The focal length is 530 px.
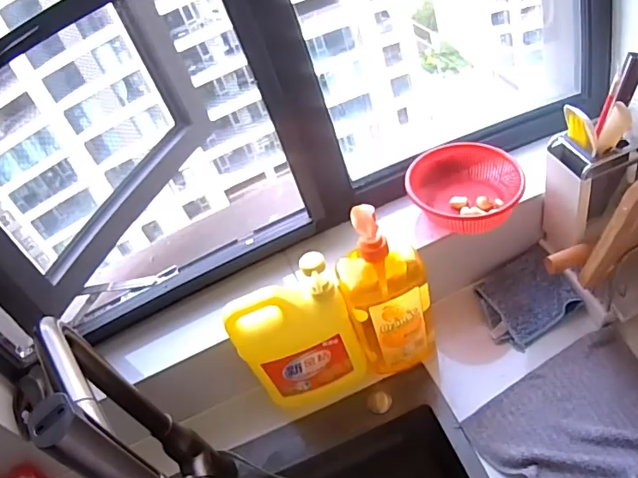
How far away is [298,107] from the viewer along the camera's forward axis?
64.4cm

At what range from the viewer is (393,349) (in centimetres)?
70.5

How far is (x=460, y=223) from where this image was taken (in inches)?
28.21

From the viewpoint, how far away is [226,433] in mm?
720

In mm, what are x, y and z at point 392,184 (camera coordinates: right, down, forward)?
(109, -83, 787)

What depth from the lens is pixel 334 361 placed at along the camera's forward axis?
0.683m

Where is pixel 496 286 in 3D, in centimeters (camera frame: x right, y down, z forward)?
(27.3, 6.7, 78.4)

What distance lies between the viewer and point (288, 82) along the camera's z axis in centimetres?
61.8

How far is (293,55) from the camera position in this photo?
602 mm

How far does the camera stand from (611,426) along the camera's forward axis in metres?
0.599

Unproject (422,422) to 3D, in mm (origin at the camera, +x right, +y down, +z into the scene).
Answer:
(163, 280, 776)

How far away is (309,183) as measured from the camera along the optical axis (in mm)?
726
